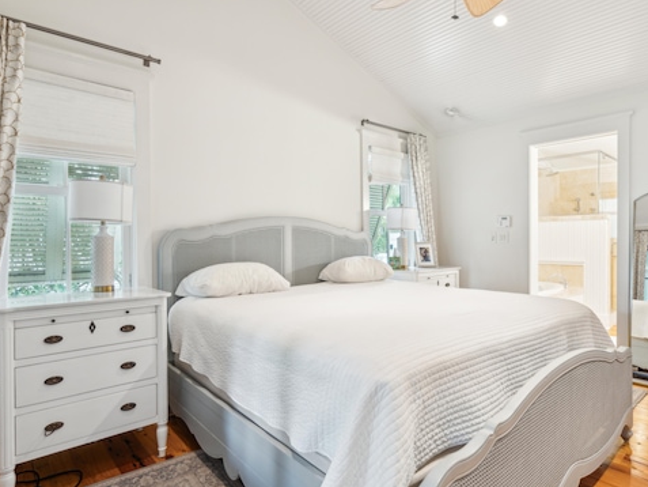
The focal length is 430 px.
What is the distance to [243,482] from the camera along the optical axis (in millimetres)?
1873

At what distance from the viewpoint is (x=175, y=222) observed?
119 inches

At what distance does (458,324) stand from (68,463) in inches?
82.3

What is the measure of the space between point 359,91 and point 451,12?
1.14 metres

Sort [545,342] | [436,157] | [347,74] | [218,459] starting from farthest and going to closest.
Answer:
1. [436,157]
2. [347,74]
3. [218,459]
4. [545,342]

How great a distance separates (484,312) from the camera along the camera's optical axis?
6.47 ft

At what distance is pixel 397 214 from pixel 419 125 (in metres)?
1.26

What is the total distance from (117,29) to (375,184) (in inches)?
95.9

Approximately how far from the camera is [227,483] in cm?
200

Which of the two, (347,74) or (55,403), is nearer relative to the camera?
(55,403)

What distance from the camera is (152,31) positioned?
2.94 m

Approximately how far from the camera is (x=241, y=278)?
9.02 ft

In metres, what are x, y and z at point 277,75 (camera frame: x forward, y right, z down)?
(3.56, -0.37, -1.38)

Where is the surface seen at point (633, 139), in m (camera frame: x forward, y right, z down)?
(3.31, 2.50, -0.84)

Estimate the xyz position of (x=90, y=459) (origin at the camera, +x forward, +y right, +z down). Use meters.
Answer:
(2.31, -1.21, 1.12)

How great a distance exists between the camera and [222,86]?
10.6 ft

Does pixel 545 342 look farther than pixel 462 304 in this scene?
No

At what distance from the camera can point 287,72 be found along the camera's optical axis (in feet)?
11.8

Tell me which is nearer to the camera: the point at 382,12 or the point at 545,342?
the point at 545,342

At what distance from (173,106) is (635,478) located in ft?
11.1

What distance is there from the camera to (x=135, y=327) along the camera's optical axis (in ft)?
7.23

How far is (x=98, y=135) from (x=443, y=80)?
2.91m

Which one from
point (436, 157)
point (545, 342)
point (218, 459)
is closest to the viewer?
point (545, 342)
